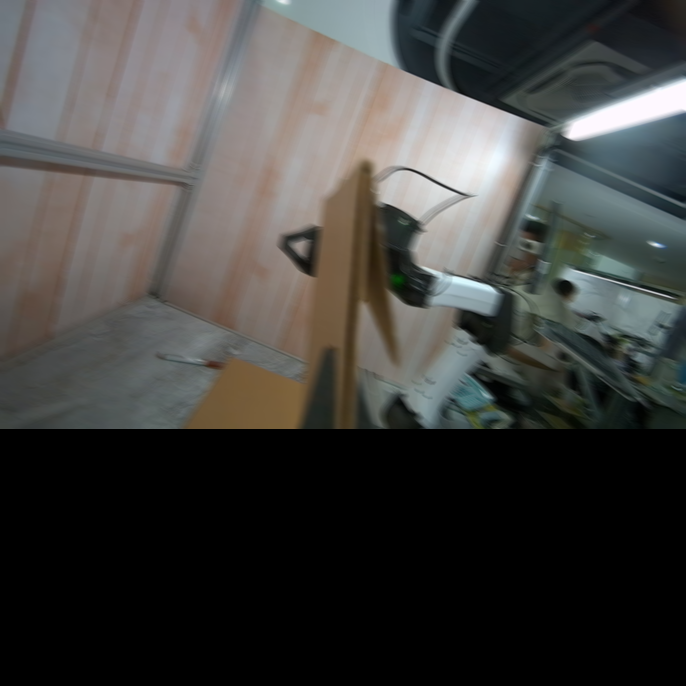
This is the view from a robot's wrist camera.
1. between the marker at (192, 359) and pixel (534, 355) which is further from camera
pixel (534, 355)
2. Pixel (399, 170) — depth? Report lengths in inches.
31.7
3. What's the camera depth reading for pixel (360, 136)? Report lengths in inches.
31.4
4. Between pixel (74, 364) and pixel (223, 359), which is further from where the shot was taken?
pixel (223, 359)
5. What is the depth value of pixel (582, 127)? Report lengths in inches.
24.5
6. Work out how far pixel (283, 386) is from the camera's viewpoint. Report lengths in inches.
24.2
